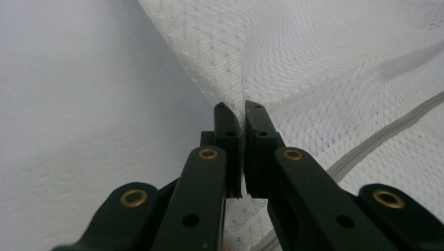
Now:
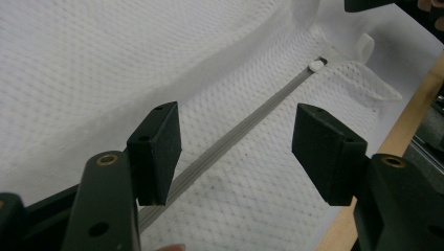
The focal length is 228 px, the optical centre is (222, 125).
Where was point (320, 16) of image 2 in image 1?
out of view
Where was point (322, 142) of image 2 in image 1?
on the gripper
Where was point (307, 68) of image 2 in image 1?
out of view
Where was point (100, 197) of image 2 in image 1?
on the gripper
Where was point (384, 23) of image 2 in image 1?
out of view
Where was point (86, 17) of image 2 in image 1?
out of view
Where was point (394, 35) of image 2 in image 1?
out of view
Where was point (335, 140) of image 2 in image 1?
on the gripper
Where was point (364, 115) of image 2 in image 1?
out of view
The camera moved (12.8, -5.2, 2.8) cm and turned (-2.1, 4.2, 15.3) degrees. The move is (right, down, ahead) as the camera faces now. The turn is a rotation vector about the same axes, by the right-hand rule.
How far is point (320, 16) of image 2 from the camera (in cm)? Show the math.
In image 1: out of view, so can't triangulate
Depth ~ 27.2 cm
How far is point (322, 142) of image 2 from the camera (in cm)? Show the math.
In image 1: it moves with the camera, so can't triangulate
Depth ~ 9.1 cm
